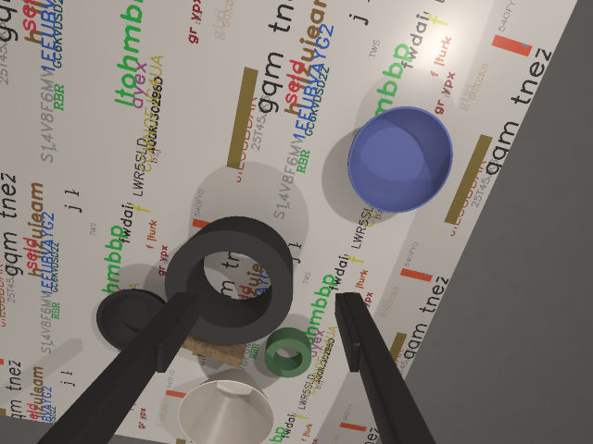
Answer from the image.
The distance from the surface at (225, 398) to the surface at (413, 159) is 0.34 metres.
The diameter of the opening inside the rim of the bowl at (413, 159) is 0.09 metres.
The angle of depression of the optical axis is 74 deg.
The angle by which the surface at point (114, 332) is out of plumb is 26 deg.
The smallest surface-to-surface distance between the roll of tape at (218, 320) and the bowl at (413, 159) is 0.08 metres.
